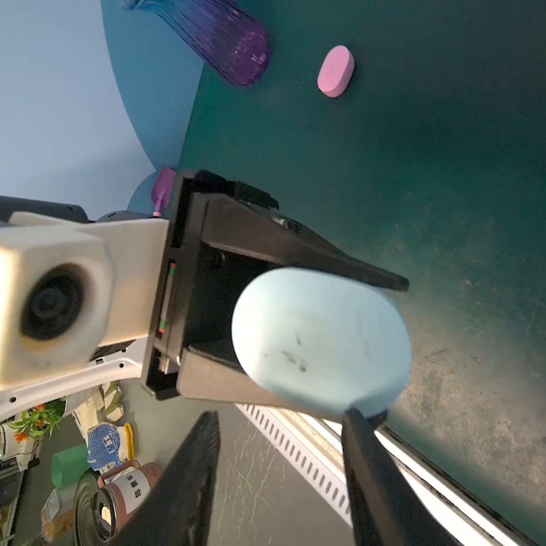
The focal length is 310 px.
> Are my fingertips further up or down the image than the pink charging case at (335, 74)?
Down
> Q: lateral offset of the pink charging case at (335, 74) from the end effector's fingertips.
Right: 7.7 cm
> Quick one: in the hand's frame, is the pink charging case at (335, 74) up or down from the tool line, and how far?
Up: 10.6 cm
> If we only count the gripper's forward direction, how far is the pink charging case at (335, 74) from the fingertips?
42.5 cm
